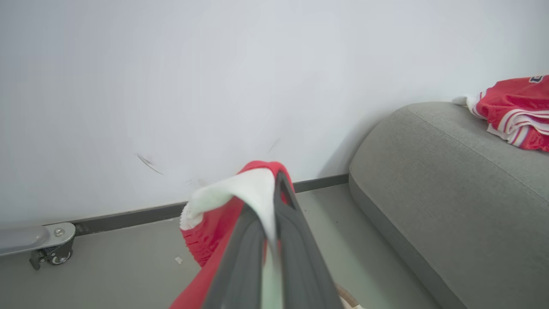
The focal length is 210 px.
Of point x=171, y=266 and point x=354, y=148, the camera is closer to point x=171, y=266.
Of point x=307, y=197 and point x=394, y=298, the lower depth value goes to point x=394, y=298.
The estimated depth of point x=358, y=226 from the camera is fifty-seven centimetres.
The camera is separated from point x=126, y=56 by twenty-seven centimetres.
